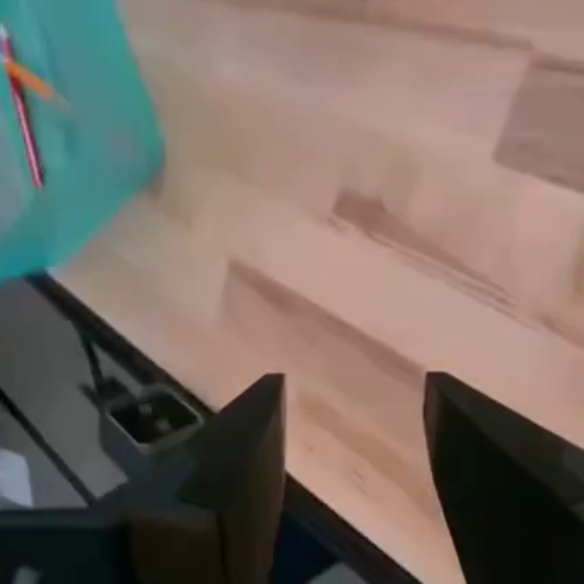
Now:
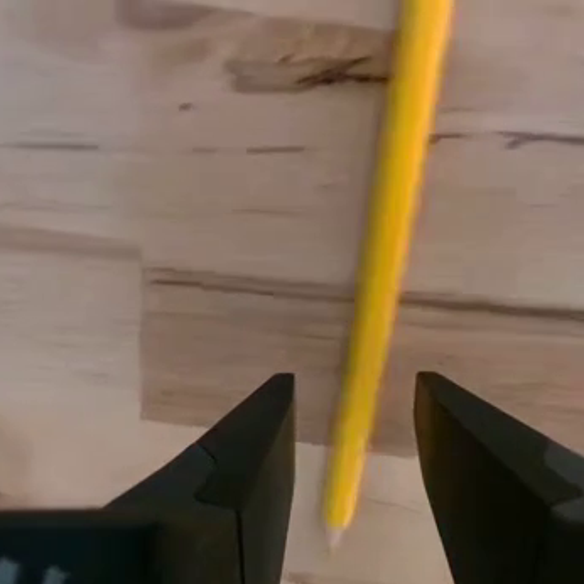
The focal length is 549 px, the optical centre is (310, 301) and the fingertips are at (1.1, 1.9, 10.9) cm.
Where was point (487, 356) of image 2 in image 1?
out of view
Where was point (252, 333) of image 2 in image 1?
out of view
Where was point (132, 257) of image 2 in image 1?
[527, 47]
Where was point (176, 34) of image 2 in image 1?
out of view
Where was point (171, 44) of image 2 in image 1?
out of view
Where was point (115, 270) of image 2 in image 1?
[512, 57]
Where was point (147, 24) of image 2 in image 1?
out of view
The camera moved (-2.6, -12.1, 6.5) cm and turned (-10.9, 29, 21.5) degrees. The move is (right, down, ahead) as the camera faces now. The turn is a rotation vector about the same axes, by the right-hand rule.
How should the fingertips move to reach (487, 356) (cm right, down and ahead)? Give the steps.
Same point in image 1: out of view, so can't triangulate
Depth ≈ 11.7 cm
Right of the camera = (x - centre x) × depth / focal length = (487 - 310) × 11.7 / 549 = 3.8 cm
Down from the camera = (y - centre y) × depth / focal length = (356 - 301) × 11.7 / 549 = 1.2 cm
Offset = (right, down, depth) - fingertips = (3.8, 1.2, 11.7) - (1.1, 1.9, 10.9) = (2.7, -0.7, 0.8) cm
Would the fingertips close on that exact spot? maybe
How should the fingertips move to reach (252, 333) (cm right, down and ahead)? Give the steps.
Same point in image 1: out of view, so can't triangulate
Depth ≈ 11.8 cm
Right of the camera = (x - centre x) × depth / focal length = (252 - 310) × 11.8 / 549 = -1.2 cm
Down from the camera = (y - centre y) × depth / focal length = (333 - 301) × 11.8 / 549 = 0.7 cm
Offset = (right, down, depth) - fingertips = (-1.2, 0.7, 11.8) - (1.1, 1.9, 10.9) = (-2.3, -1.2, 0.9) cm
Would the fingertips close on that exact spot? maybe
